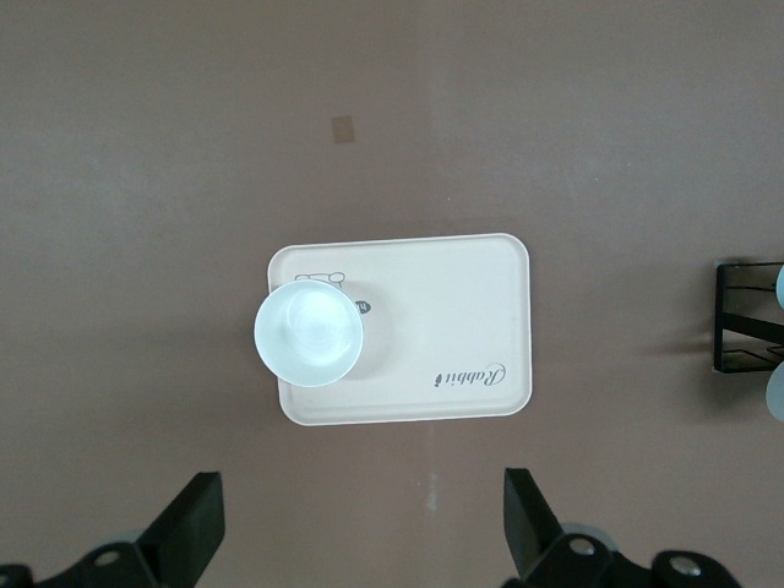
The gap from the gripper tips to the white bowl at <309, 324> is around 405 mm.
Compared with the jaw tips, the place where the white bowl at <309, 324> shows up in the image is higher.
